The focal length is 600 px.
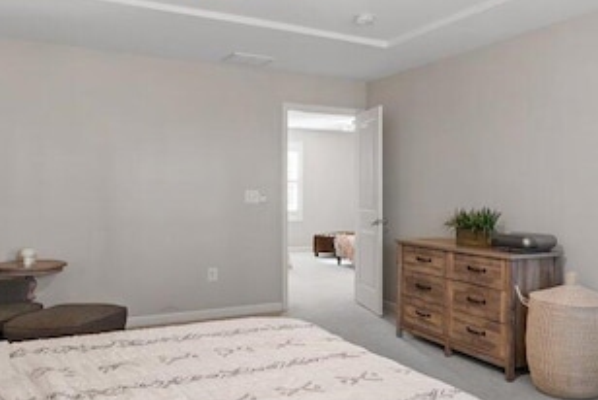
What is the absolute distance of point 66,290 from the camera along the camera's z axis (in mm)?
5563

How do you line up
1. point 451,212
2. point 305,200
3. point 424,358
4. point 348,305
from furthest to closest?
point 305,200
point 348,305
point 451,212
point 424,358

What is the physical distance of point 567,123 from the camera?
3.86m

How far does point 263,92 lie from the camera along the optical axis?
243 inches

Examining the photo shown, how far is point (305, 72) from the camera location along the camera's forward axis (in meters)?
6.26

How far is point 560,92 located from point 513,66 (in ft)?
1.86

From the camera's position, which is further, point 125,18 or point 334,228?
point 334,228

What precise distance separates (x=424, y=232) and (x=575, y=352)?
253cm

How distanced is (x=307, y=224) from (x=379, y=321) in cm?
618

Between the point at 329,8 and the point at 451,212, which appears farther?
the point at 451,212

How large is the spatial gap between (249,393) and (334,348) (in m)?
0.56

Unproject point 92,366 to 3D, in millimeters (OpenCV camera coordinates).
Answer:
(-709, 596, 2353)

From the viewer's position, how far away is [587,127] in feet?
12.1

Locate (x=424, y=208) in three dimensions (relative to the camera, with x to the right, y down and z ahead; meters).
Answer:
(1.22, 0.08, 5.68)

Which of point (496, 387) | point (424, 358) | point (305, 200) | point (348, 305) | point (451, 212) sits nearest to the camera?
point (496, 387)

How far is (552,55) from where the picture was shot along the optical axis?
4003mm

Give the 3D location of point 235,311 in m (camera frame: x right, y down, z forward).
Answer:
(-0.56, 1.08, 6.08)

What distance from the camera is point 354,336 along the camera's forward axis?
5123mm

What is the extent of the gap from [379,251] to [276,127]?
5.30 ft

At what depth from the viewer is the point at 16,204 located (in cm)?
540

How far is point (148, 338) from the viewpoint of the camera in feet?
8.91

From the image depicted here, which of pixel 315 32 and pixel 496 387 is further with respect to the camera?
pixel 315 32

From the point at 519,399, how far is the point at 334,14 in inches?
113
